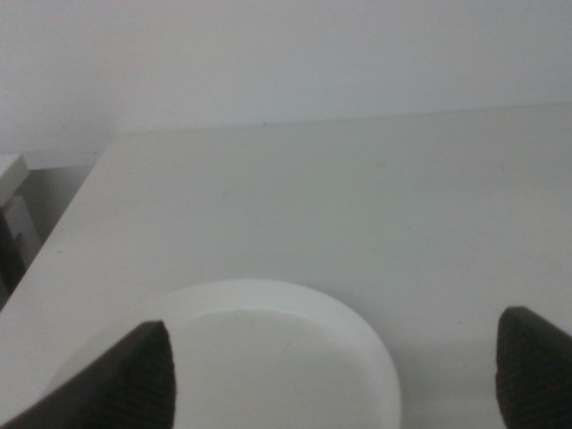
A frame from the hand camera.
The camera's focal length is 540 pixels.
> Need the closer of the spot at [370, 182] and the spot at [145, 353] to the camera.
The spot at [145, 353].
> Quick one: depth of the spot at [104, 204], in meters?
0.502 meters.
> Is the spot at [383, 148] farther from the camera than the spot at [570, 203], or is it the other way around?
The spot at [383, 148].
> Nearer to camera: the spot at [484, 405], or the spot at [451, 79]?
The spot at [484, 405].
